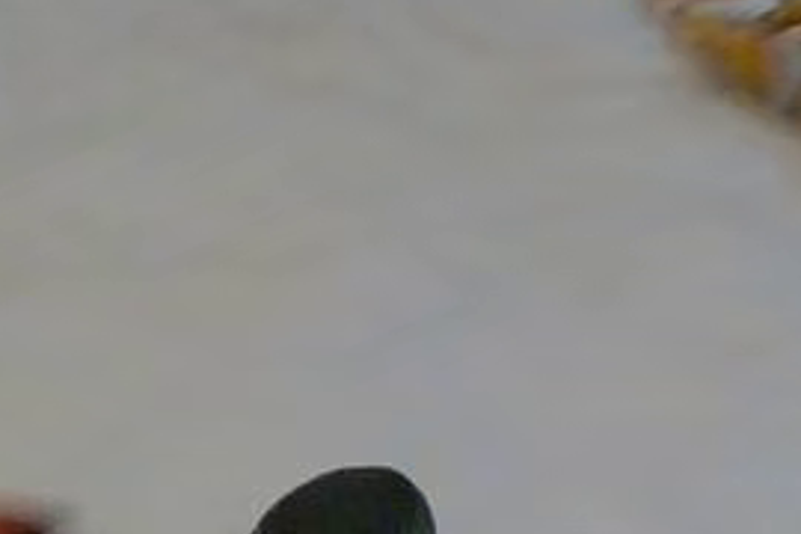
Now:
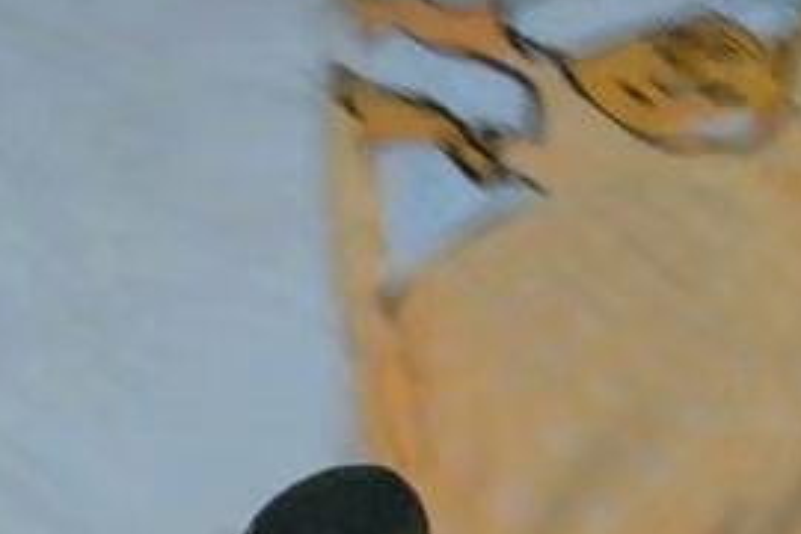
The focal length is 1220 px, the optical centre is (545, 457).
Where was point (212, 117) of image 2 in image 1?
[623, 225]
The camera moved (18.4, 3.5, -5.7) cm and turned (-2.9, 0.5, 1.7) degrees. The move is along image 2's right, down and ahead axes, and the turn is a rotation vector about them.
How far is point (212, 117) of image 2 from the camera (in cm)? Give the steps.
Match in image 1: (623, 225)
Lens distortion: small
With the camera's turn undone = (623, 225) rotated by (2.9, -0.5, -1.7) degrees = (605, 158)
Shift in x = 605 - 212 = 393 px
Pixels from centre = 605 - 545 = 60 px
Depth = (focal length · move right - pixels from centre · move ahead) / shift = (1220 · 18.4 - 60 · (-5.7)) / 393 = (22448 - (-342)) / 393 = 22790 / 393 = 58.0 cm
